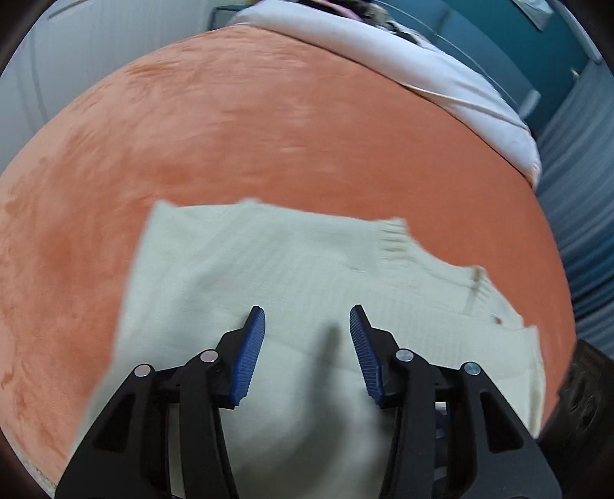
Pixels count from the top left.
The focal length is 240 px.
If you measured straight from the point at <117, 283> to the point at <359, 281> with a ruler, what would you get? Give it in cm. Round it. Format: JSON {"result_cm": 20}
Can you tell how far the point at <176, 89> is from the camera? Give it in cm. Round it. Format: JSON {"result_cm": 25}
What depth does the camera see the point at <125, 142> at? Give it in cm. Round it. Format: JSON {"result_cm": 19}
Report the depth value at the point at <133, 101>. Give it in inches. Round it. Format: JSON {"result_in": 8}
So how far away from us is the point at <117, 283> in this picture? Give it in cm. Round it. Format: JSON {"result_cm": 13}
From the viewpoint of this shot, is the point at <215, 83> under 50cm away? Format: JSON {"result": true}
